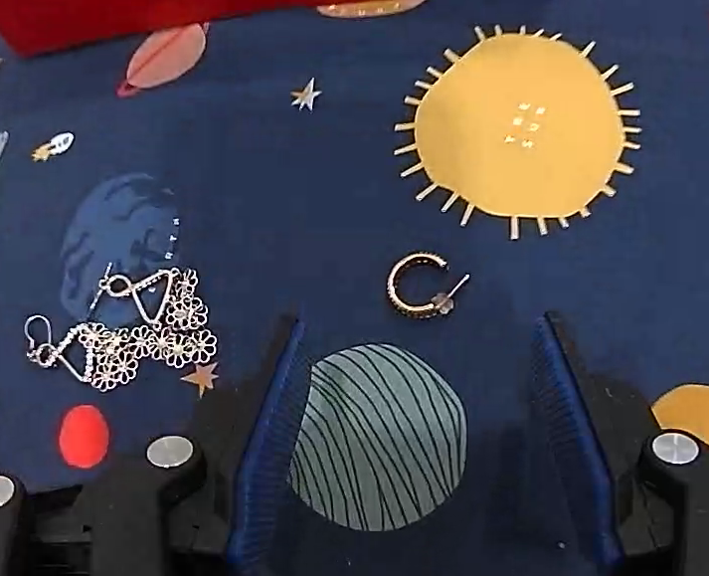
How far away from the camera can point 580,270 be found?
15.0cm

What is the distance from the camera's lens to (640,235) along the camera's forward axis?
14.8 cm

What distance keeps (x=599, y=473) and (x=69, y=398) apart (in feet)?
0.52

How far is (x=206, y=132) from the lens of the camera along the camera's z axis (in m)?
0.20

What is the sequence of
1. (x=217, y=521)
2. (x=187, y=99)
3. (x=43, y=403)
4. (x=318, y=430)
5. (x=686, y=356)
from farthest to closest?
(x=187, y=99)
(x=43, y=403)
(x=318, y=430)
(x=686, y=356)
(x=217, y=521)

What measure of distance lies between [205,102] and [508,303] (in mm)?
125

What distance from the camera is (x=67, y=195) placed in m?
0.21

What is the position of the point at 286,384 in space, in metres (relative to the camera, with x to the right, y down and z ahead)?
(-0.012, 0.017, 0.104)

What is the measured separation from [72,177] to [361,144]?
11.2 centimetres

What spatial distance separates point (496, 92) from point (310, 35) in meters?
0.07

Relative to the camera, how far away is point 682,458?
2.90 inches

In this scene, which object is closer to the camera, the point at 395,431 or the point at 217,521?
the point at 217,521

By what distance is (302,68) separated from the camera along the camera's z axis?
19.8 cm

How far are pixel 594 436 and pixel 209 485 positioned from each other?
54mm

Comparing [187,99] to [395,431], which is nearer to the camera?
[395,431]

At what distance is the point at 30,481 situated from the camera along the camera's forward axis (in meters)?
0.17

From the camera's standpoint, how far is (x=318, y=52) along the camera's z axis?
0.653 feet

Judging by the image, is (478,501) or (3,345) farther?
(3,345)

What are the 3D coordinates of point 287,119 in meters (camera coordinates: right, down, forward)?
(-0.022, -0.053, 0.193)

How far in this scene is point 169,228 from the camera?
190 millimetres

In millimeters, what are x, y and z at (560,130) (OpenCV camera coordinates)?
(59, -44, 165)

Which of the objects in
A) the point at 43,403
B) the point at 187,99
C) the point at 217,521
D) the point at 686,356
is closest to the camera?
the point at 217,521
